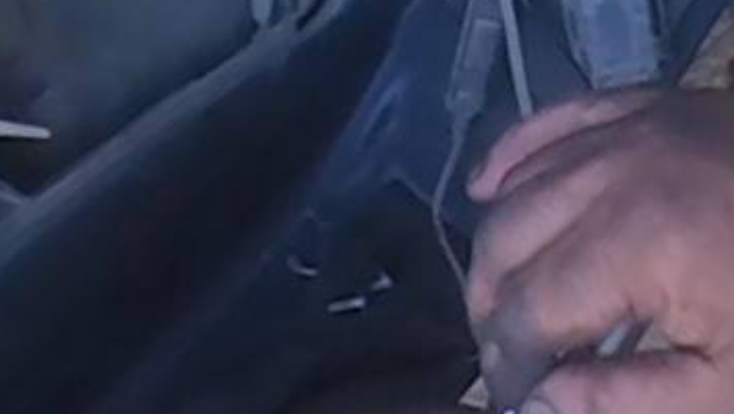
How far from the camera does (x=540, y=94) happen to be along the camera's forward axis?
549 millimetres

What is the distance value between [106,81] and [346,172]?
6.74 inches

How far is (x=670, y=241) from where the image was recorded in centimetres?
26.9

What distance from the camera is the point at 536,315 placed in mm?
290

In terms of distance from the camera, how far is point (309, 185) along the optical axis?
57.7cm

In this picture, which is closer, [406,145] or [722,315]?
[722,315]

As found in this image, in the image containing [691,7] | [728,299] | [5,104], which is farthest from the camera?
[691,7]

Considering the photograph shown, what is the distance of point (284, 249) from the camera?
0.558m

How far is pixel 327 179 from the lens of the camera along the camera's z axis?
0.584 metres

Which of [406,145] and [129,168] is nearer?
[129,168]

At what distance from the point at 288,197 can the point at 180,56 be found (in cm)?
11.2

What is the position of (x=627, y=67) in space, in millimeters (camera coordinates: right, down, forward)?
(112, -60, 527)

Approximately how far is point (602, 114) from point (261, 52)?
19.7 centimetres

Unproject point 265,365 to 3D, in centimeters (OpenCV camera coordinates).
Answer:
(-4.2, 6.5, 51.3)

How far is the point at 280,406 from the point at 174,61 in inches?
5.60

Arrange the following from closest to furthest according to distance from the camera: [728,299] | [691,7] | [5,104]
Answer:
[728,299] < [5,104] < [691,7]

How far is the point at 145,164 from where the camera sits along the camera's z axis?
1.465ft

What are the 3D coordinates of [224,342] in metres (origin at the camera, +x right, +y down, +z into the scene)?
(-0.059, 0.056, 0.517)

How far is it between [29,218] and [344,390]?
0.531ft

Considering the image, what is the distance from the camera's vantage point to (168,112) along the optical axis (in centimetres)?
45.2

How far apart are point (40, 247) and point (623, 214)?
20.7 cm

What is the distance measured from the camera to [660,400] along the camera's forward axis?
0.285 meters

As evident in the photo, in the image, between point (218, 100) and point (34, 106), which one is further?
point (218, 100)
